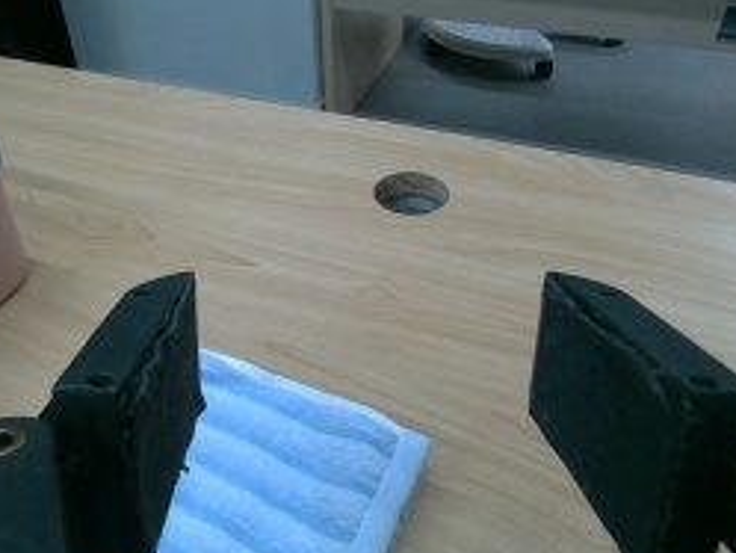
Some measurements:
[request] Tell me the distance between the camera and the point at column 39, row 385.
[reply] 11.9 inches
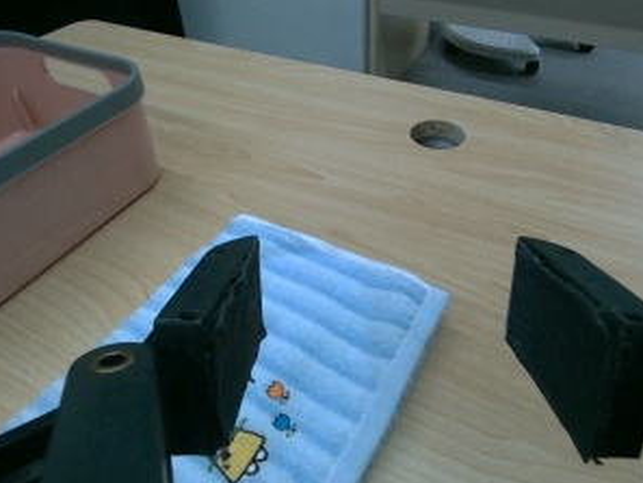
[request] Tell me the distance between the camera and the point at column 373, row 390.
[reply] 9.0 inches
